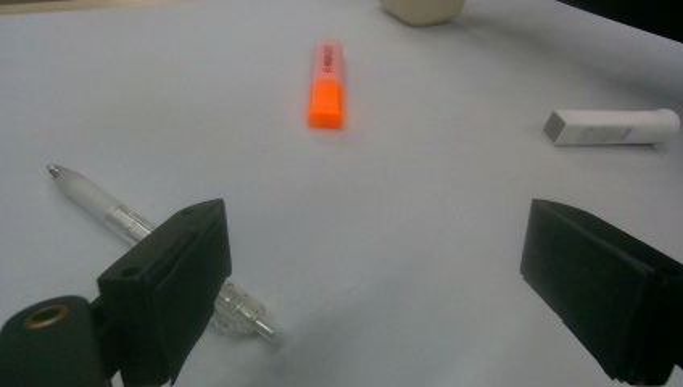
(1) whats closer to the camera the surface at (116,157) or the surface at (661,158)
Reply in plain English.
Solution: I'd say the surface at (116,157).
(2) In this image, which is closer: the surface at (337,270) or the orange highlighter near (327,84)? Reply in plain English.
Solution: That's the surface at (337,270).
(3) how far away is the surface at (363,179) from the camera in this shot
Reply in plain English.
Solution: 8.1 inches or so.
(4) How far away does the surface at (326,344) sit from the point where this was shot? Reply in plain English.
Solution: The camera is 5.4 inches from the surface at (326,344).
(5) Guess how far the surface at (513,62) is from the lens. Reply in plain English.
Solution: Depth: 13.8 inches.
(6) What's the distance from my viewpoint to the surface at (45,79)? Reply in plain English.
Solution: About 9.5 inches.
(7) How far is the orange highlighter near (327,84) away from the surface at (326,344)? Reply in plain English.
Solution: About 7.0 inches apart.
